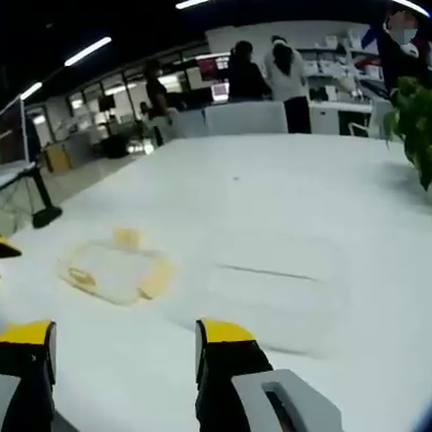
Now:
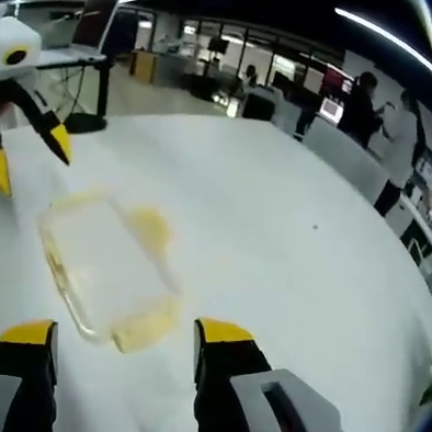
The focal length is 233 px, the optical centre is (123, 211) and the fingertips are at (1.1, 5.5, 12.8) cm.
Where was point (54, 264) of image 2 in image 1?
[81, 282]
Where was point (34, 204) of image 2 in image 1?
[44, 265]
